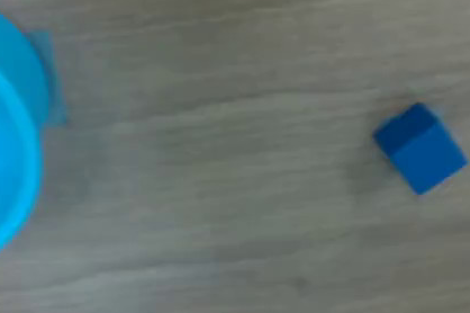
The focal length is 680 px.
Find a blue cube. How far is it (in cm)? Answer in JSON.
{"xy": [415, 141], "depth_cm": 29.0}
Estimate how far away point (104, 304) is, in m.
0.350
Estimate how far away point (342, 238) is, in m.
0.339
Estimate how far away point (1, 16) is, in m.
0.279
